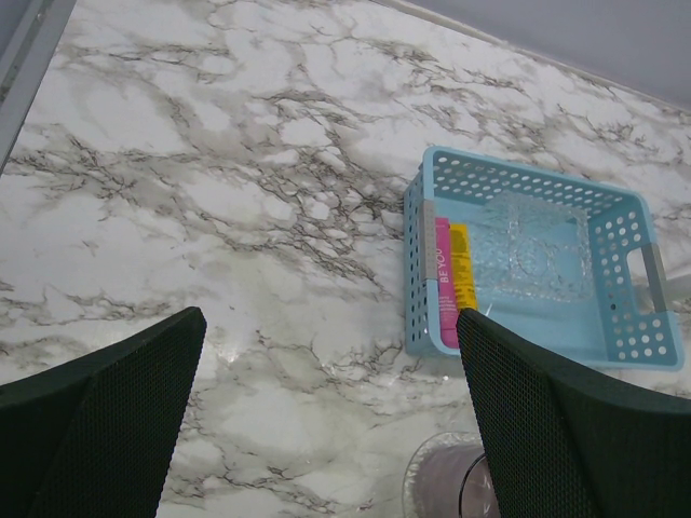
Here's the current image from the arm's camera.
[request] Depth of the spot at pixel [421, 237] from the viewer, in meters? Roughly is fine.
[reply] ~0.39 m
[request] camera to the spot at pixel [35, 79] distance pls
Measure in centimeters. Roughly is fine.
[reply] ~42 cm
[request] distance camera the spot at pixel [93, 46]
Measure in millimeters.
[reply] ~443 mm
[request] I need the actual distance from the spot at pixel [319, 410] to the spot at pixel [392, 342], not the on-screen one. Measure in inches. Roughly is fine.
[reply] ~4 in
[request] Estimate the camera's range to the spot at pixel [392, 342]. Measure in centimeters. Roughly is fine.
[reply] ~44 cm
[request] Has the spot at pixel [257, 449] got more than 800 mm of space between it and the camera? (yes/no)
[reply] No
